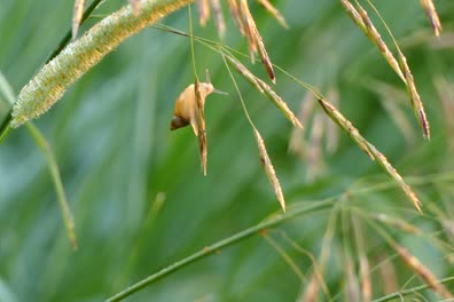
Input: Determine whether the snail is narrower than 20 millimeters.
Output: yep
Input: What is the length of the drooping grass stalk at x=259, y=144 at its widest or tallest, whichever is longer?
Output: 47 millimeters
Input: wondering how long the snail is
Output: 17 millimeters
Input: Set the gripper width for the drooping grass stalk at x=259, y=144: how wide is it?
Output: 2 millimeters
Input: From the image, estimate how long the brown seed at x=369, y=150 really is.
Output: 40 millimeters
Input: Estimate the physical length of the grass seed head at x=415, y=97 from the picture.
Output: 25 millimeters
